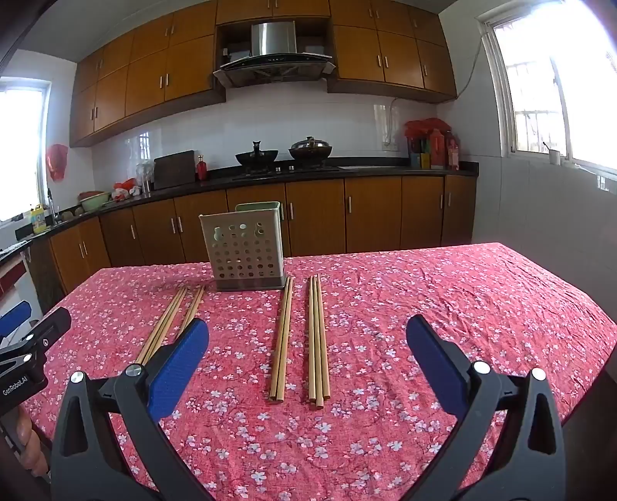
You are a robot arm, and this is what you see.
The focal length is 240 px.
1. In terms of depth, which comes first from the camera: pixel column 219, row 95 or pixel column 257, row 410? Format: JSON
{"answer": "pixel column 257, row 410"}
2. Depth comparison between pixel column 229, row 296 and pixel column 142, row 190: which is farther? Format: JSON
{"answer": "pixel column 142, row 190"}
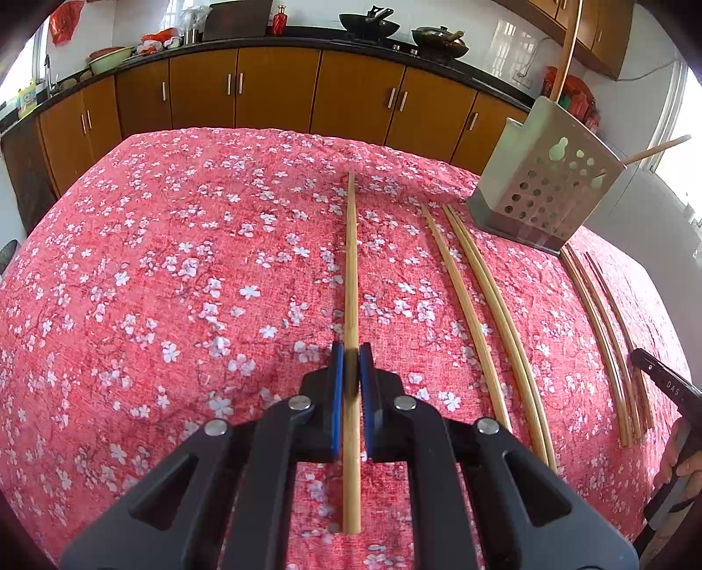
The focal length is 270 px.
3. In terms of depth, which comes first from the camera: pixel column 357, row 461 or pixel column 191, row 205? Format: JSON
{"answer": "pixel column 357, row 461"}
4. Depth comparison between pixel column 431, row 146 and pixel column 167, row 190: which is farther? Format: JSON
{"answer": "pixel column 431, row 146"}
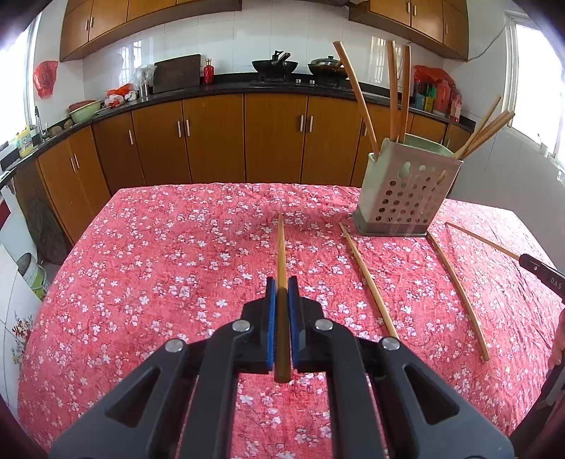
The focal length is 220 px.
5. In terms of depth, which comes first from the camera: pixel column 278, row 401 or pixel column 167, row 240? Format: JSON
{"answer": "pixel column 278, row 401"}
6. Depth comparison between pixel column 462, row 277 and pixel column 226, row 72: which is farther? Format: JSON
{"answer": "pixel column 226, row 72"}
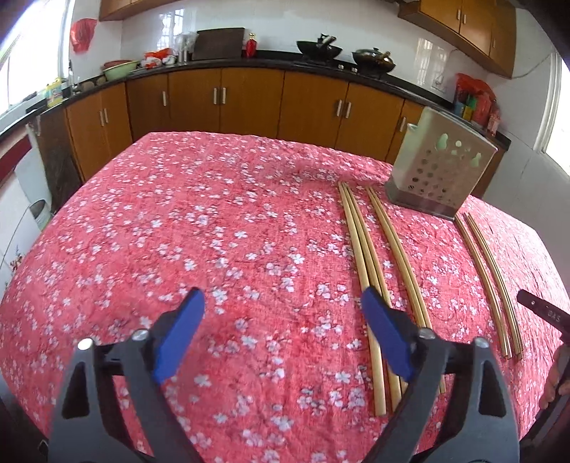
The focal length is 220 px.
7. In terms of depth, which comes first from the camera: pixel column 438, row 189 or pixel column 357, row 72? Format: JSON
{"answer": "pixel column 438, row 189"}
8. Depth comparison between pixel column 190, row 381 and pixel column 455, row 250: which is farther? Format: JSON
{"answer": "pixel column 455, row 250"}
